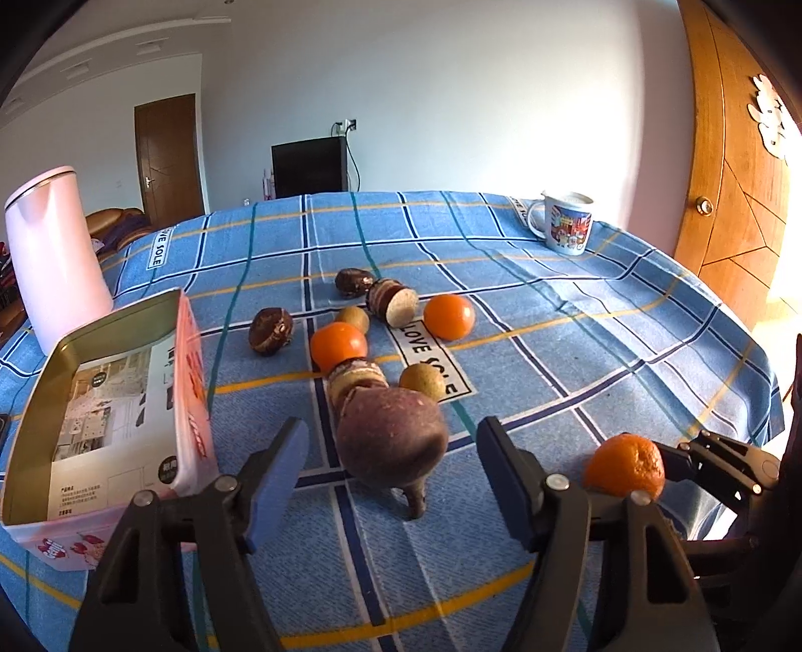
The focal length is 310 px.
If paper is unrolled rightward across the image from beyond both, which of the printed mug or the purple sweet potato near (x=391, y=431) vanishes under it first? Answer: the purple sweet potato
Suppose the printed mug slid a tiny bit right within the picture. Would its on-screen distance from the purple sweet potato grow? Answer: yes
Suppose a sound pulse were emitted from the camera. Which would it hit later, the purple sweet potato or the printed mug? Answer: the printed mug
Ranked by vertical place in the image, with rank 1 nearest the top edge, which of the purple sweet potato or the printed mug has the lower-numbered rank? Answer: the printed mug
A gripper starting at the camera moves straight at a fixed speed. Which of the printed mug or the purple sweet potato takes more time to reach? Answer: the printed mug
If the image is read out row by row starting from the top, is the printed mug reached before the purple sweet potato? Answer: yes
